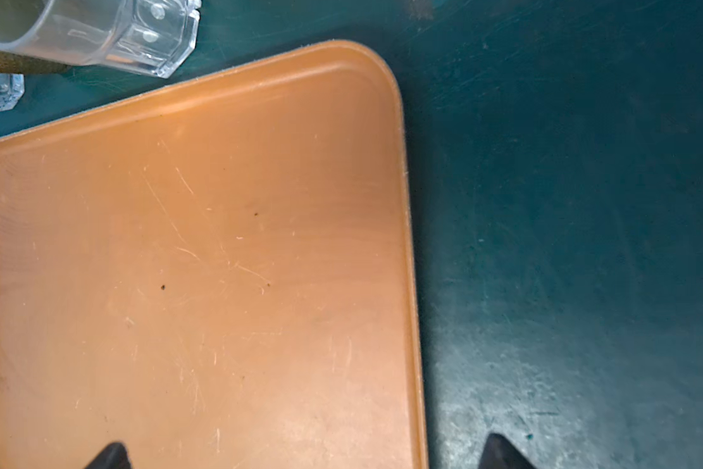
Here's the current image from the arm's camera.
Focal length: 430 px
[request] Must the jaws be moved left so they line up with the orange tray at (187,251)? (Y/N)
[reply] Y
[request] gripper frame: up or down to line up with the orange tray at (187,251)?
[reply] down
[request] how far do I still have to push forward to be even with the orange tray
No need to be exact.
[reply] 160 mm
